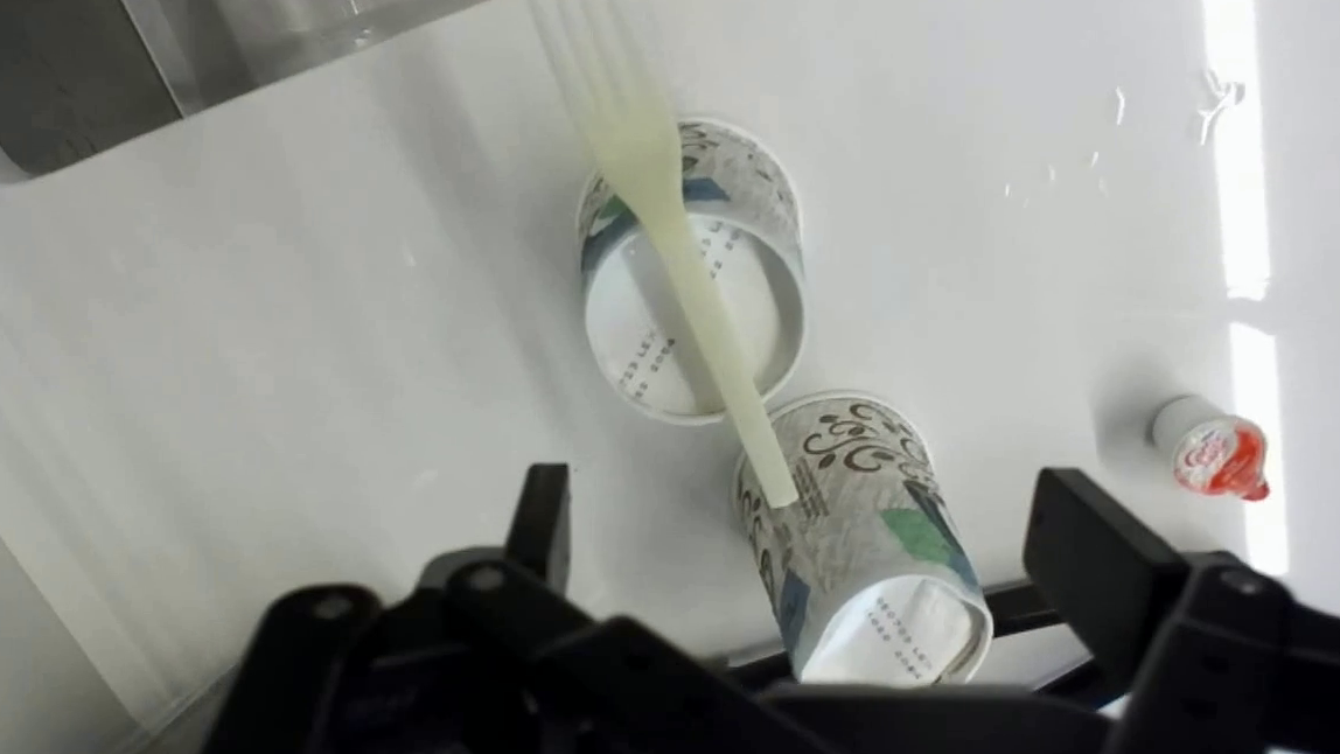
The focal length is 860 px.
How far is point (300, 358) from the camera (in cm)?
36.2
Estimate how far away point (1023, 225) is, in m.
0.33
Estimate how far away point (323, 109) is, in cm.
32.2
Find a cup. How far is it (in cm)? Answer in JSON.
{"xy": [740, 292], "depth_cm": 22.8}
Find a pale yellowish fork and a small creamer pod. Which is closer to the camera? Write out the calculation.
Pale yellowish fork: at (688, 258), depth ≈ 22.1 cm
Small creamer pod: at (1213, 444), depth ≈ 32.9 cm
Comparison: 22.1 < 32.9
Answer: pale yellowish fork
